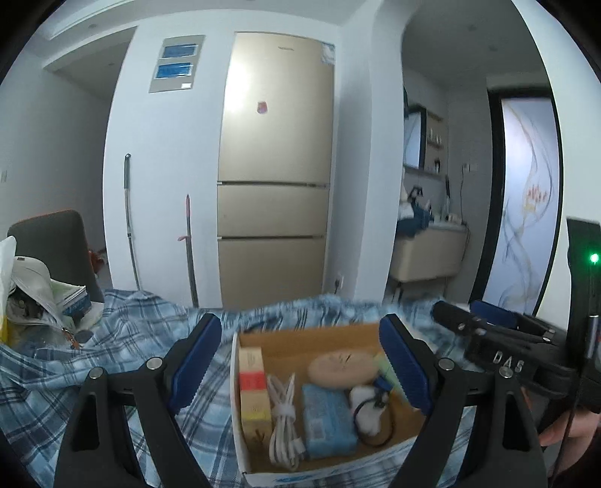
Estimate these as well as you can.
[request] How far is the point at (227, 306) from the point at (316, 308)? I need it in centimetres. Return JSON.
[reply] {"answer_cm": 85.9}
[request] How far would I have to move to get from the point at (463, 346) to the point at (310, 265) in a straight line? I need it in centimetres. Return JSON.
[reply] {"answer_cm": 90.6}
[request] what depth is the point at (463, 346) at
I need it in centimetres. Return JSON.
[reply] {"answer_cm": 26.9}
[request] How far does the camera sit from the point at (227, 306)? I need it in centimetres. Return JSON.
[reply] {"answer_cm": 109.9}
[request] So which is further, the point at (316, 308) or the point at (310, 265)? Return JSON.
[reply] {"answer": "point at (310, 265)"}
